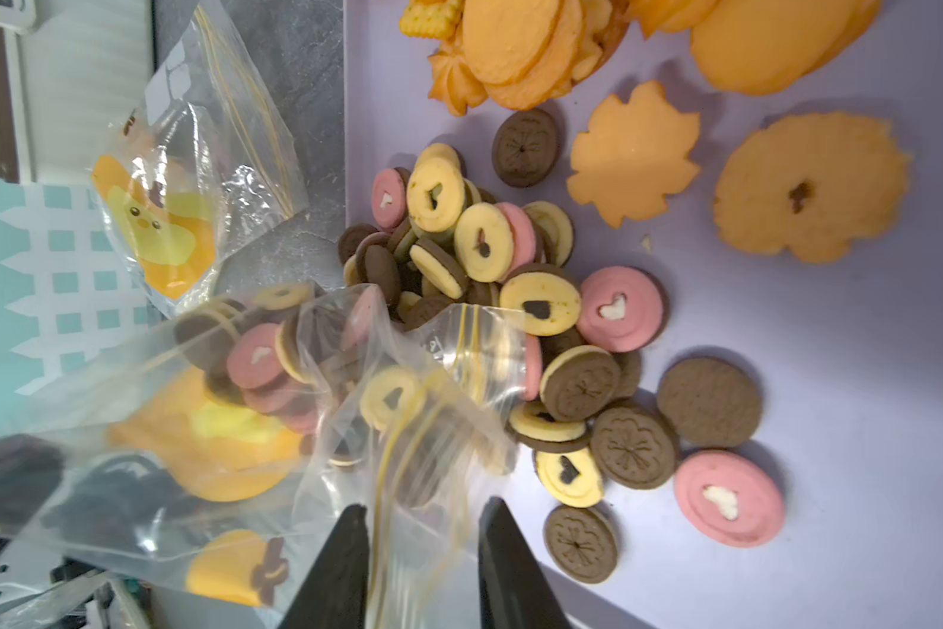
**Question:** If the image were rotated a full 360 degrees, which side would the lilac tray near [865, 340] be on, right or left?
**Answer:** right

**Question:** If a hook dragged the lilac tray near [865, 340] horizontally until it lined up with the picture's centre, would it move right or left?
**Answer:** left

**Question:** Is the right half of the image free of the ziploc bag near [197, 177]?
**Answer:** yes

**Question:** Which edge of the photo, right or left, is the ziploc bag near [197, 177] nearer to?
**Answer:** left

